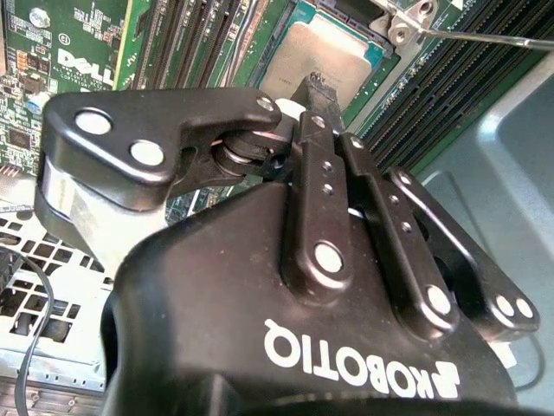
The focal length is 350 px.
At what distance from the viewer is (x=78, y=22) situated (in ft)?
0.50

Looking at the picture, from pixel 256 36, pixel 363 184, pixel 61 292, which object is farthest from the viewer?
pixel 61 292

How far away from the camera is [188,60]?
16.0 cm

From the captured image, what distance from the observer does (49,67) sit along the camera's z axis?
167mm

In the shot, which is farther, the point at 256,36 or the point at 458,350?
the point at 256,36

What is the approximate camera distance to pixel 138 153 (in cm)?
6.6

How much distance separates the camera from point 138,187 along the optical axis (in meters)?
0.06

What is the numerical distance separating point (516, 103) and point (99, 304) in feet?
0.94

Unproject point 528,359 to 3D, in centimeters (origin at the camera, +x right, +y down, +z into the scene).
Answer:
(9.2, 5.6, 12.5)

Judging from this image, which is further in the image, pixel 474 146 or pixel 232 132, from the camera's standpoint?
pixel 474 146

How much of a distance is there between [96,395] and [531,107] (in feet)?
1.14

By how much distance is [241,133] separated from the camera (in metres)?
0.10

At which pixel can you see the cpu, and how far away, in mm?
(325, 54), 151 mm

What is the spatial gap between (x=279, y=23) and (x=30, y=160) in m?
0.17

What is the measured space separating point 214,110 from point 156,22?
8.8cm

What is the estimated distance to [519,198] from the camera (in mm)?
150

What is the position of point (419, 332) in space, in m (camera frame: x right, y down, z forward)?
(0.027, 0.024, 0.065)

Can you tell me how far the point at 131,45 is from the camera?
0.447 ft
